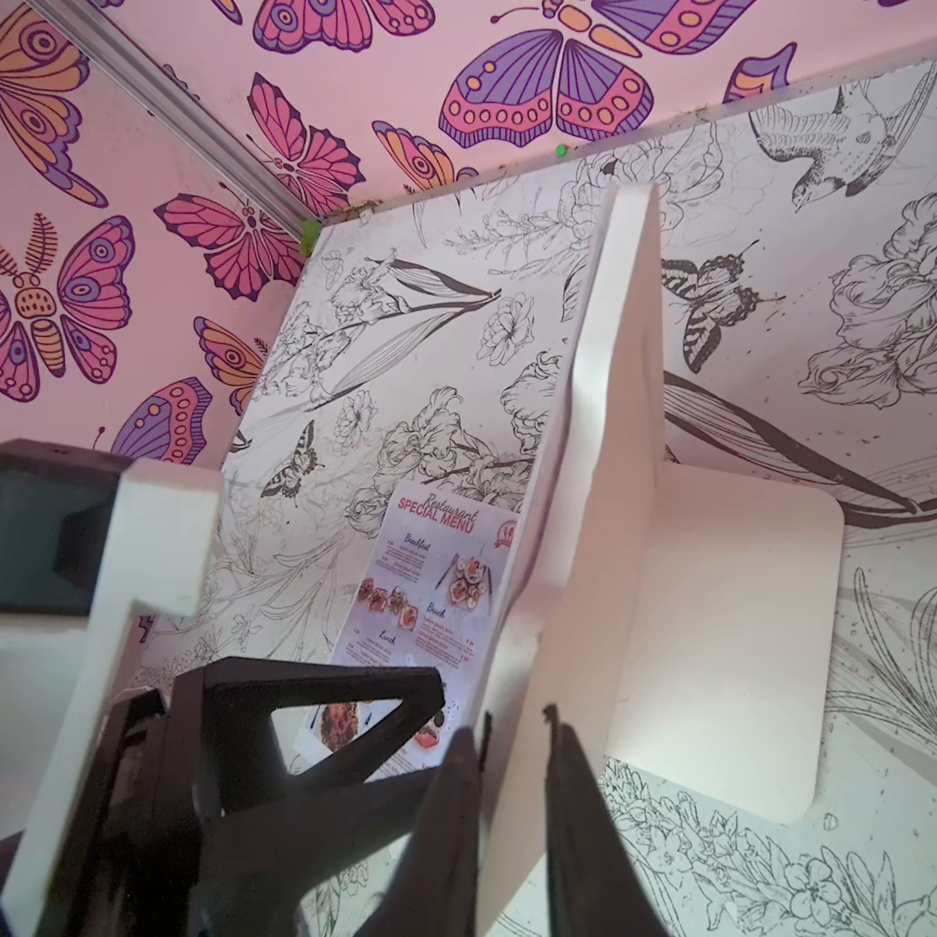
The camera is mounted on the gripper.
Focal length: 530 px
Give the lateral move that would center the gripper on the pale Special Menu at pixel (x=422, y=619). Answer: Roughly 6.6 cm left.
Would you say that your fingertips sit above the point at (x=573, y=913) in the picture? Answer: Yes.
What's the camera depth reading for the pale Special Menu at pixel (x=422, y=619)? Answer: I'd say 38.4 cm.
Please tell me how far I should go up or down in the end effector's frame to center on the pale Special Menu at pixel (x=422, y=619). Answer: You'd move 18.1 cm down.
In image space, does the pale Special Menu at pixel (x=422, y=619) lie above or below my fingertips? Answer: The pale Special Menu at pixel (x=422, y=619) appears above the fingertips in the photo.
